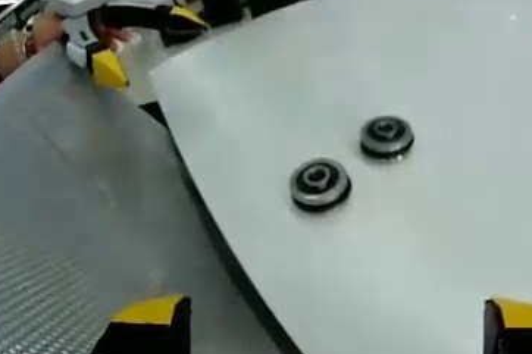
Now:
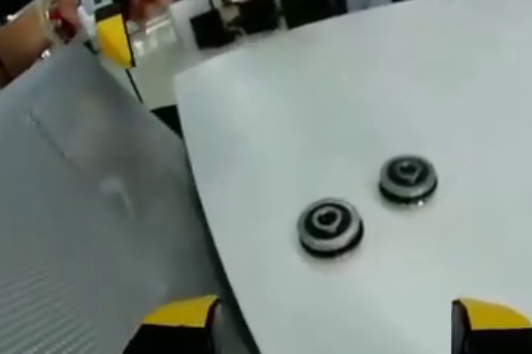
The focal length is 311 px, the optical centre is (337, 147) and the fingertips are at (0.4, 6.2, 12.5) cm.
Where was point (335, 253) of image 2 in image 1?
[326, 207]
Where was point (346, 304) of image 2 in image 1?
[341, 260]
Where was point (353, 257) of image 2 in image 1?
[343, 211]
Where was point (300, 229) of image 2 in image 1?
[292, 187]
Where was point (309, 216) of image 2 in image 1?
[300, 175]
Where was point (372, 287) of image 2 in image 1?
[364, 242]
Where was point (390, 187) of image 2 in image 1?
[370, 144]
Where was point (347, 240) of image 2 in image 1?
[336, 194]
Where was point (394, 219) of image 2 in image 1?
[376, 174]
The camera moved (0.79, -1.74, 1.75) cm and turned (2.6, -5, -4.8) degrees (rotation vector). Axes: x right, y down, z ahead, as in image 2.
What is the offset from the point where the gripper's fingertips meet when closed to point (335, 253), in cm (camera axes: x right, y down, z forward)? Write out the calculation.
In image 1: (326, 207)
Lens distortion: too large to triangulate
Depth: about 18.8 cm
Right of the camera: about -0.1 cm
Down from the camera: about 6.6 cm
Offset = (right, down, depth) - fingertips = (-0.1, 6.6, 18.8) - (0.4, 6.2, 12.5) = (-0.5, 0.4, 6.3) cm
Between the fingers? no
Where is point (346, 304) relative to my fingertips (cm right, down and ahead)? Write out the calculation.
In image 1: (341, 260)
Lens distortion: too large to triangulate
Depth: about 16.9 cm
Right of the camera: about 0.5 cm
Down from the camera: about 9.4 cm
Offset = (right, down, depth) - fingertips = (0.5, 9.4, 16.9) - (0.4, 6.2, 12.5) = (0.1, 3.2, 4.4) cm
Between the fingers? no
